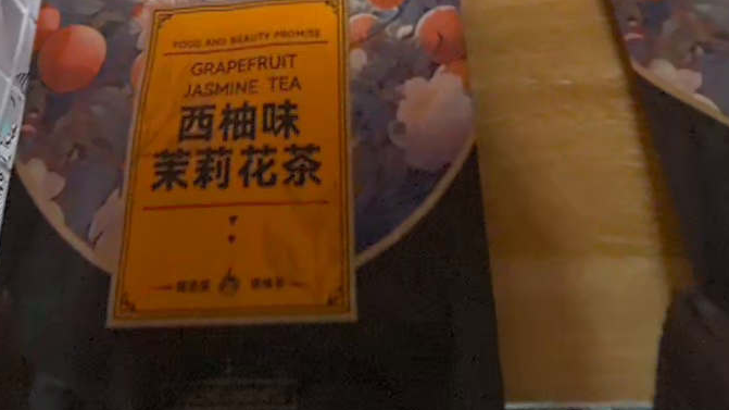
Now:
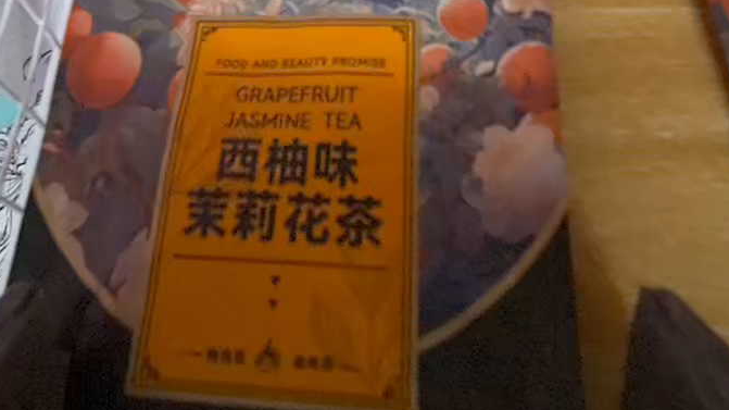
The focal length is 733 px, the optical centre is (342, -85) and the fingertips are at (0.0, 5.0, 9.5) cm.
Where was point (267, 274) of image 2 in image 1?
[225, 215]
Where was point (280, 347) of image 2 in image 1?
[239, 273]
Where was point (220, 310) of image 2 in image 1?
[186, 249]
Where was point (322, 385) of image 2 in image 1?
[275, 300]
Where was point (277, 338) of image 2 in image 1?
[236, 266]
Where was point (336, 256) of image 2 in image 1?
[283, 195]
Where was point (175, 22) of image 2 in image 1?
[134, 12]
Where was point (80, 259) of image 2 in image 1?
[61, 220]
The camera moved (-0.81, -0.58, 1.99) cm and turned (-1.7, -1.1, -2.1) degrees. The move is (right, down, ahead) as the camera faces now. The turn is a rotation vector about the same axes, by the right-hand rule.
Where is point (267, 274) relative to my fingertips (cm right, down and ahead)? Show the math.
In image 1: (225, 215)
Lens distortion: small
With the camera's turn undone = (225, 215) rotated by (1.7, 1.1, 2.1) degrees = (230, 185)
Parallax in y = 185 − 274 = -89 px
Pixels from centre = 185 − (-85) = 270 px
Depth = (focal length × move down − pixels from centre × move ahead) / parallax = (733 × (-0.58) − 270 × 1.99) / (-89) = (-425.14 − 537.3) / (-89) = -962.44 / (-89) = 10.8 cm
Right of the camera ≈ -1.1 cm
Down from the camera ≈ 5.0 cm
Offset = (right, down, depth) − fingertips = (-1.1, 5.0, 10.8) − (0.0, 5.0, 9.5) = (-1.1, 0.0, 1.3) cm
Between the fingers? maybe
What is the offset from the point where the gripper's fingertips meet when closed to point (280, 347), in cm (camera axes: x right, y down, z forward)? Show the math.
In image 1: (239, 273)
Lens distortion: small
With the camera's turn undone = (239, 273) rotated by (1.7, 1.1, 2.1) degrees = (242, 242)
Parallax in y = 242 − 347 = -105 px
Pixels from centre = 242 − (-85) = 327 px
Depth = (focal length × move down − pixels from centre × move ahead) / parallax = (733 × (-0.58) − 327 × 1.99) / (-105) = (-425.14 − 650.73) / (-105) = -1075.87 / (-105) = 10.2 cm
Right of the camera ≈ -0.9 cm
Down from the camera ≈ 5.6 cm
Offset = (right, down, depth) − fingertips = (-0.9, 5.6, 10.2) − (0.0, 5.0, 9.5) = (-0.9, 0.6, 0.7) cm
Between the fingers? yes
